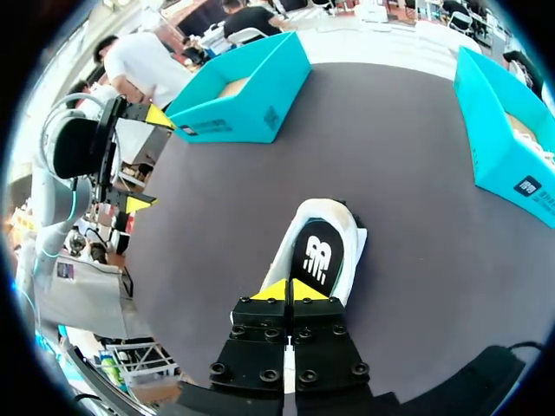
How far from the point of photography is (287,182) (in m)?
0.326

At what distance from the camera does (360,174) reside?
0.279 meters

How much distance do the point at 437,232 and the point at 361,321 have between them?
0.174 meters

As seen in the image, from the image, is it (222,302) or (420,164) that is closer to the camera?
(420,164)

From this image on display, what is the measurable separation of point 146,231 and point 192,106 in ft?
1.527

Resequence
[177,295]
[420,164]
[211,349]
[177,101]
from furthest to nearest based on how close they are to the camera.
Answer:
1. [177,101]
2. [177,295]
3. [211,349]
4. [420,164]

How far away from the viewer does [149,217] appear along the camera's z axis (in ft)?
1.668

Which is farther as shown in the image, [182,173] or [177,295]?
[182,173]

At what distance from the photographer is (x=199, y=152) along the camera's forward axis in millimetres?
471

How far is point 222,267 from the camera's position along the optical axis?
329 mm

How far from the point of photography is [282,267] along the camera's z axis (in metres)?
0.200

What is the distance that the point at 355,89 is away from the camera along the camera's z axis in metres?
0.332

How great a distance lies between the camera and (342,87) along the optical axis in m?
0.346

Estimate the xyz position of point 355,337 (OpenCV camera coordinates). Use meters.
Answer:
(0.095, 0.183, 0.211)

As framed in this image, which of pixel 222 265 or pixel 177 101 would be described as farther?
pixel 177 101

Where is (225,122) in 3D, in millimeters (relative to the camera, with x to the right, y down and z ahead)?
(-134, -189, 331)

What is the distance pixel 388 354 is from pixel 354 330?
0.244 feet

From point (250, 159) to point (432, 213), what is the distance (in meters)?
0.362

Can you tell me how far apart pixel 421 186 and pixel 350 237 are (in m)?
0.177

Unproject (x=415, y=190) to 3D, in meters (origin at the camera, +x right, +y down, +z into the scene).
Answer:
(0.197, -0.036, 0.236)

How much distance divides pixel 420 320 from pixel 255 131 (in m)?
0.441

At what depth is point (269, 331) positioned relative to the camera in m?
0.065

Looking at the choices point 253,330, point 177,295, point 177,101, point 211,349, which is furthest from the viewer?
point 177,101
